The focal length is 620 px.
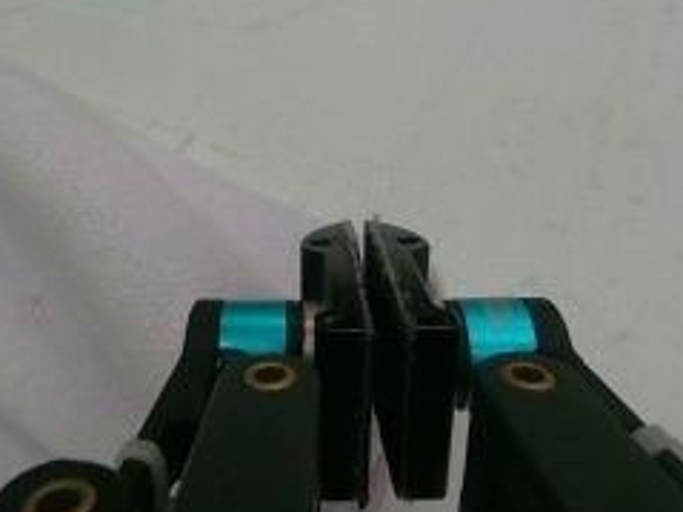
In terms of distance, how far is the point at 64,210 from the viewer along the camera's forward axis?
0.486 ft

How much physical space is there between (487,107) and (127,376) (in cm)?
14.7

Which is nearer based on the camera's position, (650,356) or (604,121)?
(650,356)

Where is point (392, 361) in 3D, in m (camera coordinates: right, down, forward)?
(0.007, 0.015, 0.086)

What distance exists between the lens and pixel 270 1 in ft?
0.885

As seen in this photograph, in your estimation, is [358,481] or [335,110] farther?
[335,110]

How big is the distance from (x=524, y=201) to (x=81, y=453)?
14.2 centimetres

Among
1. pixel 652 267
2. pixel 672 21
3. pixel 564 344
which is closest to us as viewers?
pixel 564 344

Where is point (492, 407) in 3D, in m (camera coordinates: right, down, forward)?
(0.016, 0.016, 0.067)

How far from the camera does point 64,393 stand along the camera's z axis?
6.14 inches

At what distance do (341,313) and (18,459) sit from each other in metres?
0.117

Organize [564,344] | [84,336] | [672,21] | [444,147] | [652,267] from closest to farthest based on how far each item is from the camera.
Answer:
[564,344], [84,336], [652,267], [444,147], [672,21]

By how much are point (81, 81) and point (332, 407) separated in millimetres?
219

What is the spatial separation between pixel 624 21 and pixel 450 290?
13.8 centimetres

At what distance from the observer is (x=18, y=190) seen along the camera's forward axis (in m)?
0.155

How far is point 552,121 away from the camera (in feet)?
0.687

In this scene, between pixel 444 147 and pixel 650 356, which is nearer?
pixel 650 356

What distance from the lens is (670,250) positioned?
0.177 m

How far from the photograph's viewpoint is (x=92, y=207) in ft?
0.483

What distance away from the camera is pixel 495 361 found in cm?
7.4

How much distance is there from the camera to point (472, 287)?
17.4 centimetres

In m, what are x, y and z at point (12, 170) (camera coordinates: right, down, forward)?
(-0.087, -0.023, 0.158)

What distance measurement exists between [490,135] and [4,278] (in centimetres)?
15.4
